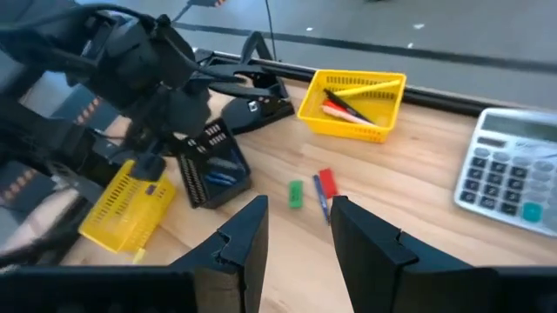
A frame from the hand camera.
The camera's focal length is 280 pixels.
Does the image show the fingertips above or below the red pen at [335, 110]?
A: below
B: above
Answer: A
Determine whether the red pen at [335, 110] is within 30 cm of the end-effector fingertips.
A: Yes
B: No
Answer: B
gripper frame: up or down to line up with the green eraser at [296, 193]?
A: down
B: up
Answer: A
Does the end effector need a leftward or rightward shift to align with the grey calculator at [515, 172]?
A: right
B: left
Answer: A
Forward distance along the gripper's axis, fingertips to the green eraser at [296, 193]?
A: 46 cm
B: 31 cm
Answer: B
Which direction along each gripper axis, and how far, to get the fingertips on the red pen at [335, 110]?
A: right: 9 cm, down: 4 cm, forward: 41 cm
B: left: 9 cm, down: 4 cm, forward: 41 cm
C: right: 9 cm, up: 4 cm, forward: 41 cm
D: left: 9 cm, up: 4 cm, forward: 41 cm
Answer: A
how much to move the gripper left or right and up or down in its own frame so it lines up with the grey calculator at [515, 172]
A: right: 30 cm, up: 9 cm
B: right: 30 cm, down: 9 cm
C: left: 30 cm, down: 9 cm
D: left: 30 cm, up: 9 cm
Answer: B
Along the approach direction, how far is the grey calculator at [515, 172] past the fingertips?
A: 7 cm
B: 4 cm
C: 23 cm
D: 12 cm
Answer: C
